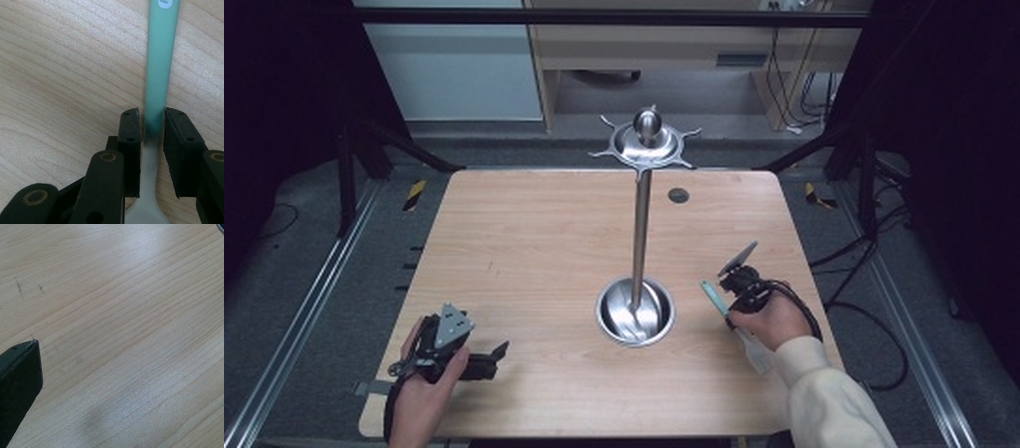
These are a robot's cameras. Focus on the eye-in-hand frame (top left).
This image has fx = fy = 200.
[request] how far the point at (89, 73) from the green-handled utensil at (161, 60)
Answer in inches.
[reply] 1.7 inches
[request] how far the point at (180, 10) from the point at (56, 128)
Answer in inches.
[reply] 3.6 inches
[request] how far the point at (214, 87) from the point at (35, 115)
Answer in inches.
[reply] 3.9 inches
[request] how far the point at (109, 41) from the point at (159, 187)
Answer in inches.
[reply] 3.1 inches
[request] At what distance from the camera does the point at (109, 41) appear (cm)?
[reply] 10.7 centimeters
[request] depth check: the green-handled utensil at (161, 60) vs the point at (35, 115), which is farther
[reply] the point at (35, 115)
